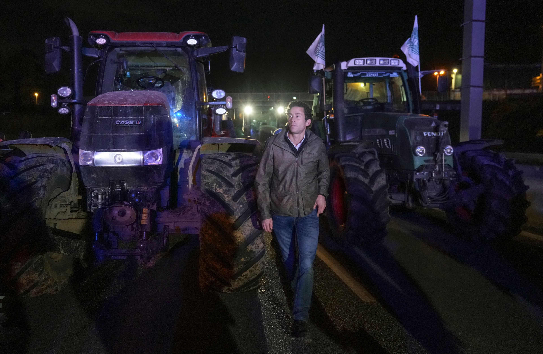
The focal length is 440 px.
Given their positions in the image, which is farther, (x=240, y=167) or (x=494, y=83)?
(x=494, y=83)

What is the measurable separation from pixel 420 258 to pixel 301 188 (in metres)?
2.75

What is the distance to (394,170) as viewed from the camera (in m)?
6.82

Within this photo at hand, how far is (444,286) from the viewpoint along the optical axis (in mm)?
4691

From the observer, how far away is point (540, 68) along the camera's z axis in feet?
158

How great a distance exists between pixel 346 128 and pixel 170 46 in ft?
11.6

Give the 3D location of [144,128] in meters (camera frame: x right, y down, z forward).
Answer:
(-1.22, -0.47, 4.24)

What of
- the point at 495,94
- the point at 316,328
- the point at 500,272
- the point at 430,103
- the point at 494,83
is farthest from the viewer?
the point at 494,83

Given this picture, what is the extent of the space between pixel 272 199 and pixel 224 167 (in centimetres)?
60

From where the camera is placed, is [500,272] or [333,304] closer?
[333,304]

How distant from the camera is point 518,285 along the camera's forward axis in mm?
4668

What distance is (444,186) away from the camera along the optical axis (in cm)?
629

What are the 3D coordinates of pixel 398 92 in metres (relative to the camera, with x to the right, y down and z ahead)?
(2.29, -1.54, 7.99)

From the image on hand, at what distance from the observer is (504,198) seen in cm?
594

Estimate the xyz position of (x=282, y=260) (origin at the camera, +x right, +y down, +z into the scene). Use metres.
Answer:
(0.10, 0.76, 4.04)

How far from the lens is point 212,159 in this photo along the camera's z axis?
4145 millimetres

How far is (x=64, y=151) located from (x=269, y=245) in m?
3.11

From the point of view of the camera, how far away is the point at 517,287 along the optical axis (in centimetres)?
462

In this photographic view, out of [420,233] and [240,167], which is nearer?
[240,167]

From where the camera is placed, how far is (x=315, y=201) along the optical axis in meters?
3.80

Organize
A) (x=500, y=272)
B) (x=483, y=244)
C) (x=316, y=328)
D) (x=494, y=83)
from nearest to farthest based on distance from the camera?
1. (x=316, y=328)
2. (x=500, y=272)
3. (x=483, y=244)
4. (x=494, y=83)

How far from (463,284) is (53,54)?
17.3 feet

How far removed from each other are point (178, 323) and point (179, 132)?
262 centimetres
